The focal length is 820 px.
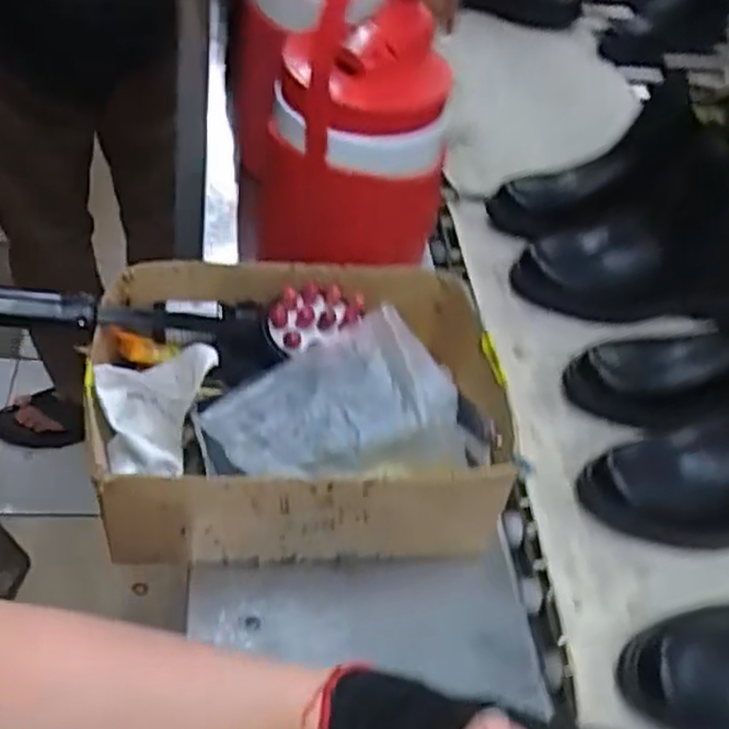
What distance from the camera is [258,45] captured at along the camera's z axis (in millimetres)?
775

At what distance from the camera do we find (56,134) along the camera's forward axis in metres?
1.08

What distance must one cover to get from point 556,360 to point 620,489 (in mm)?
151

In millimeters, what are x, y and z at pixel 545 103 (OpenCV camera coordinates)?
(251, -364, 1202)

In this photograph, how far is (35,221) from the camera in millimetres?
1269

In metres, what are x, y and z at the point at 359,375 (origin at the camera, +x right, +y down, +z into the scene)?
(-0.004, 0.009, 0.568)

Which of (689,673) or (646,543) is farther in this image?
(646,543)

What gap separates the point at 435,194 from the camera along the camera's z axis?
0.64m

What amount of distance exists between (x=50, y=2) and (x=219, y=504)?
2.290ft

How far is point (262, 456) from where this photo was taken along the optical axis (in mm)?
526

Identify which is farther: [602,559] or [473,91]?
[473,91]

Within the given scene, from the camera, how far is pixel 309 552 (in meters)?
0.55

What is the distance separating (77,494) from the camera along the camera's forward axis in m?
1.42

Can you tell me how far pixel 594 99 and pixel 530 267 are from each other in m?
0.51

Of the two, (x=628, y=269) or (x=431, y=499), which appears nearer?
(x=431, y=499)

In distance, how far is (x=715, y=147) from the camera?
79.7 cm

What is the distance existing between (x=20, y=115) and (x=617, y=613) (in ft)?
3.03

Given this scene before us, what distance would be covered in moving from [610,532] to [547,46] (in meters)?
0.79

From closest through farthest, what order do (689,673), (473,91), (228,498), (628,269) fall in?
(228,498) → (689,673) → (628,269) → (473,91)

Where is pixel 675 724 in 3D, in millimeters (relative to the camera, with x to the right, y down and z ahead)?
(205, 239, 548)

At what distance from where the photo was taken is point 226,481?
478 mm

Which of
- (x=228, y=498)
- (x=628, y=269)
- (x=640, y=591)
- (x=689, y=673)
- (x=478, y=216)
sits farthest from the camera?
(x=478, y=216)

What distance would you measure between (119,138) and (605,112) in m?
0.70
